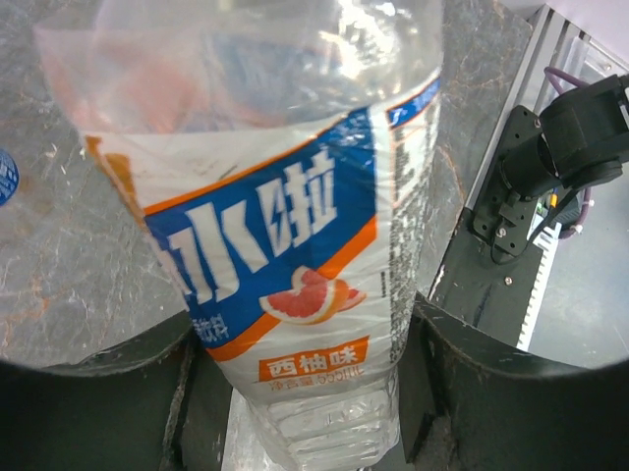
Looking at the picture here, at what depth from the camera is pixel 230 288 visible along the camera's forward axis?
7.0 centimetres

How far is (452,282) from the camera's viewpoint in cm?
41.0

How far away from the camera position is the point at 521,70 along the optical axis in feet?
1.719

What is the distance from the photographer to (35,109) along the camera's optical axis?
13.20 inches

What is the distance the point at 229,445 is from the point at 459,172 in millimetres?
369

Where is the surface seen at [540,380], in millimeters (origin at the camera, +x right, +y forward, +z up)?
(27, 47, -18)

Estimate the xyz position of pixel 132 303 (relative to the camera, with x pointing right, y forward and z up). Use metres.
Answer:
(-0.157, 0.320, -0.056)

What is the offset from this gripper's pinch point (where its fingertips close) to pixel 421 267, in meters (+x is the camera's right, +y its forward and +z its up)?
(0.108, 0.257, -0.013)

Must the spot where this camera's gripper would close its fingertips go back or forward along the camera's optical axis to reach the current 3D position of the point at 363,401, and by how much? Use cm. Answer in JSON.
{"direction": "back", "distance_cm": 4.4}

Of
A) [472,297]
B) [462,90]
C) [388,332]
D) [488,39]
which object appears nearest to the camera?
[388,332]

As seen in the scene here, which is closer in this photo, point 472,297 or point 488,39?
point 472,297

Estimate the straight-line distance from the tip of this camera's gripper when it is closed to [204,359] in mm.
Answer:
63

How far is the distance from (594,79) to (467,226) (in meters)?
0.351

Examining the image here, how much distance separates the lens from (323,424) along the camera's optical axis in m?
0.107

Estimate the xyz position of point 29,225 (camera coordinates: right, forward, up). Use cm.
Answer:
(-23.8, 31.2, 0.9)

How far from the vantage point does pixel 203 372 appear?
9.3cm

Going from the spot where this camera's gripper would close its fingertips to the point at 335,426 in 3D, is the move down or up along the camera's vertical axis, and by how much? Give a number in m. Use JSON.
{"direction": "down", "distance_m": 0.034}

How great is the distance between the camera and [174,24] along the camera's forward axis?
56mm

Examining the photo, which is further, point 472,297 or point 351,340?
point 472,297

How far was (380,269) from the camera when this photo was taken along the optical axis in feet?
0.235

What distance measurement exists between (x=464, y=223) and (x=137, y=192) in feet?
1.374

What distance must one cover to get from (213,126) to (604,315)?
0.546 meters

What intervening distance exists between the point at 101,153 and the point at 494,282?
1.423 feet

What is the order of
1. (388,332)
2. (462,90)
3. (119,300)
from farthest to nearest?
1. (462,90)
2. (119,300)
3. (388,332)

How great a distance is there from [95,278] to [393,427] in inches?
11.26

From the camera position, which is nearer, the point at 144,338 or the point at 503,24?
the point at 144,338

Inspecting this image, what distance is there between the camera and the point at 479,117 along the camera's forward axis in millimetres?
481
